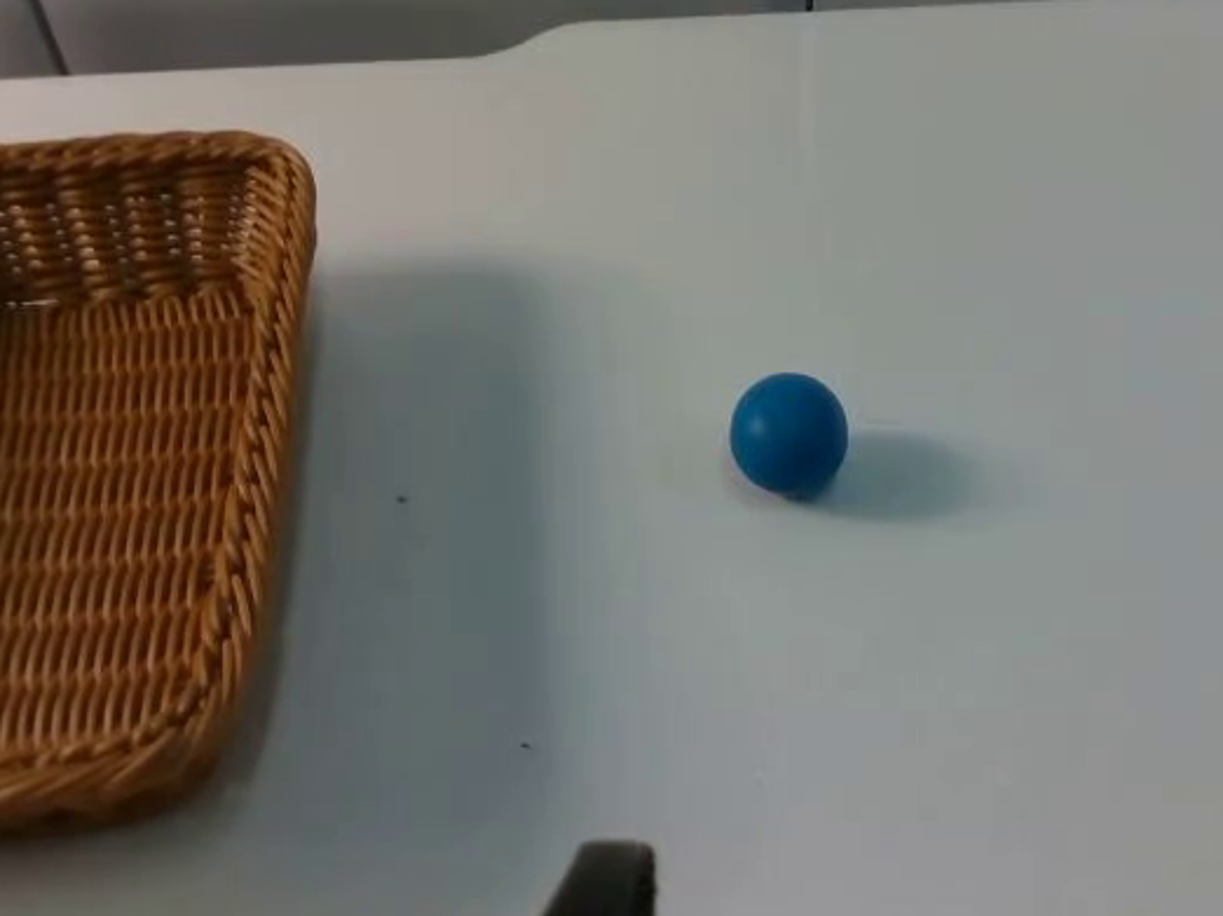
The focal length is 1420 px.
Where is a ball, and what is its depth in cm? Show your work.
Location: (788, 429)
Edges: (768, 490), (810, 378)
Size in pixels = √((810 - 768)² + (490 - 378)²) = 120 px
True size ≈ 4.2 cm
Distance from the camera = focal length × true size / size in pixels = 1420 × 4.2 / 120 = 49.7 cm
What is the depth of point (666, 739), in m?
0.454
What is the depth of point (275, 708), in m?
0.466
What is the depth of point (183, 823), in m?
0.439
